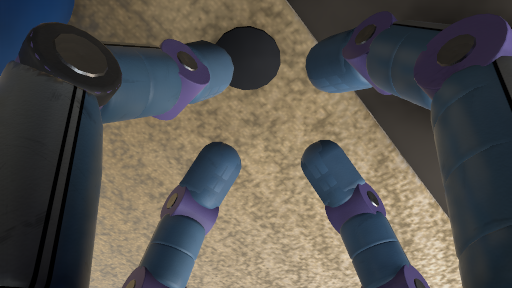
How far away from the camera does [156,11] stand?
0.616 ft

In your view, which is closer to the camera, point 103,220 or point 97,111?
point 97,111

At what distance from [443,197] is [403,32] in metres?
0.204

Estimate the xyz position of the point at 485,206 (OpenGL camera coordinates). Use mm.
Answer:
(36, -10, -61)

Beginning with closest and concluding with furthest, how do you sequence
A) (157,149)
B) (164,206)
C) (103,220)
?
(164,206)
(157,149)
(103,220)

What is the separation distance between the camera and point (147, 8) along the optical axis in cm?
18.7

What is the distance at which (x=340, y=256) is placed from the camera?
30.8cm

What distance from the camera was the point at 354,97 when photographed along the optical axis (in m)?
0.216

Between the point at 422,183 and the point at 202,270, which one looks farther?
the point at 202,270

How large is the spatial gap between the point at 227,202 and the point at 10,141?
0.211 m

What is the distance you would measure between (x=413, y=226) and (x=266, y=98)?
15.6cm

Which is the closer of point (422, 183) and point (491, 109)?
point (491, 109)

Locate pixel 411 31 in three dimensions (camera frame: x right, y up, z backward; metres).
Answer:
(0.043, 0.031, -0.106)

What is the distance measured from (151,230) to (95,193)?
23.1cm

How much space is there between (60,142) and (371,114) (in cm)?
18.8

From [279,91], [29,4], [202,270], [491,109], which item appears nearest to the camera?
[491,109]

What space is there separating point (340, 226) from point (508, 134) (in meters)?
0.113

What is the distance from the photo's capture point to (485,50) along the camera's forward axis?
0.263ft

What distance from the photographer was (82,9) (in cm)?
18.8

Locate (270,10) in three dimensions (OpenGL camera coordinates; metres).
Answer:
(0.007, 0.065, -0.186)

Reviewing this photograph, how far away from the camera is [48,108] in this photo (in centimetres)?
7.3

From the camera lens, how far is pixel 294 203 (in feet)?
0.888

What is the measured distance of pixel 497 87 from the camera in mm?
73
